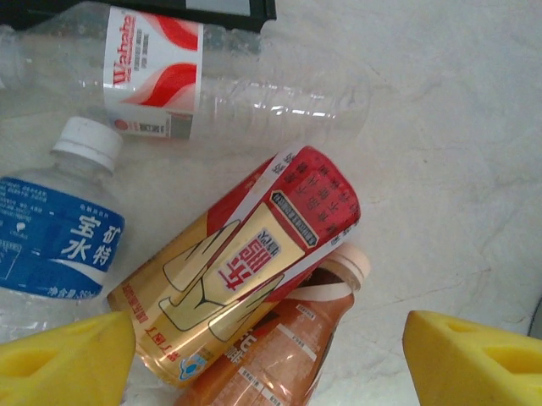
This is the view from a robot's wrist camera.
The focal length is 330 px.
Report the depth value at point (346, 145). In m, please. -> Roughly 0.268 metres.
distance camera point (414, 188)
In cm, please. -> 28.0 centimetres or so.
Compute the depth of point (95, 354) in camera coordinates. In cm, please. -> Point (95, 354) sits about 7.3 centimetres away.
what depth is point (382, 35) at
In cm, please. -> The depth is 29.5 centimetres.
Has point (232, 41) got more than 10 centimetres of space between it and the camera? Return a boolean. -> true
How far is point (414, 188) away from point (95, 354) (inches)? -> Roughly 10.5 inches.
